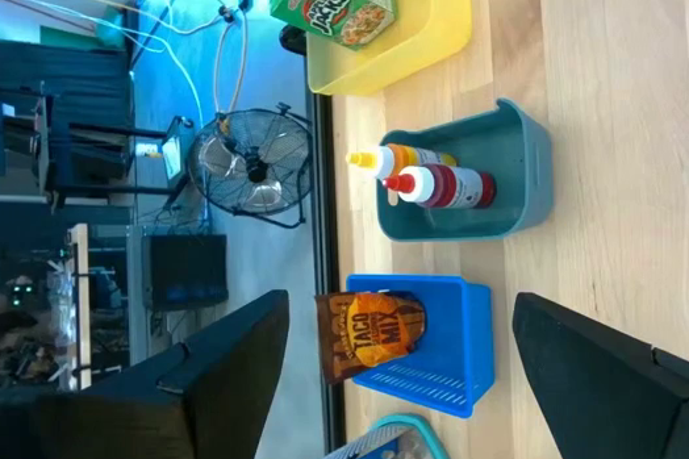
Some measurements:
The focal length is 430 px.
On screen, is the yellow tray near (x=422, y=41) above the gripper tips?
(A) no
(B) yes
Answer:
(B)
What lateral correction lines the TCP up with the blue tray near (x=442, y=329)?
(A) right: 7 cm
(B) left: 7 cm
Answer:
(A)
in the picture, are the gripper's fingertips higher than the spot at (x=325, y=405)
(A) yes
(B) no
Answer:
(A)
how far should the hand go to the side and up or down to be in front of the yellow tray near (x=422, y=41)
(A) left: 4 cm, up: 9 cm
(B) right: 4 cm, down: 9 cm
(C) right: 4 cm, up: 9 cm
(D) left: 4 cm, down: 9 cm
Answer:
(C)
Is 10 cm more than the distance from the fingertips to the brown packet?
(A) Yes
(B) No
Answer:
(B)
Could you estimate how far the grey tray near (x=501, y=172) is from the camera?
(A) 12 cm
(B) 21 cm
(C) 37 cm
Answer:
(C)
